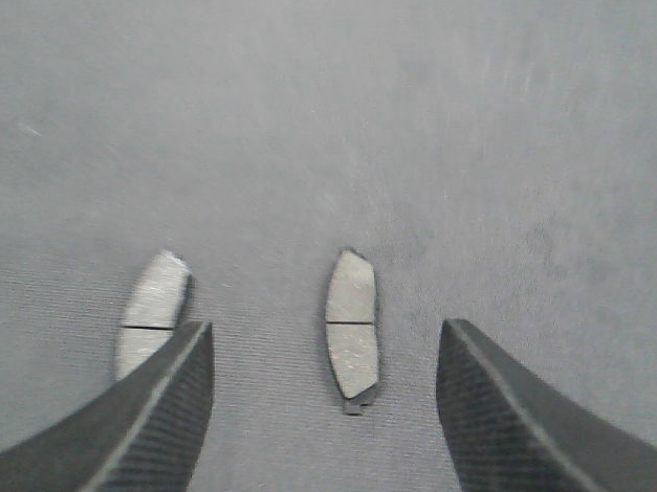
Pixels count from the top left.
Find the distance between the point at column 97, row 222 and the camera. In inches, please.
15.5 inches.
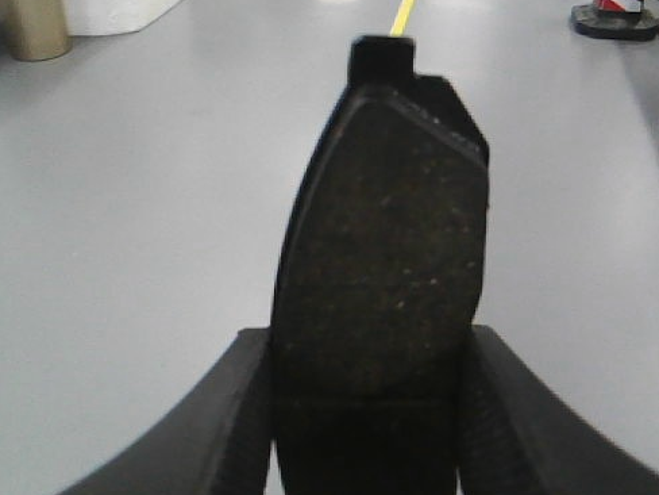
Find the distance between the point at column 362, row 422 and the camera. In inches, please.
5.0 inches.
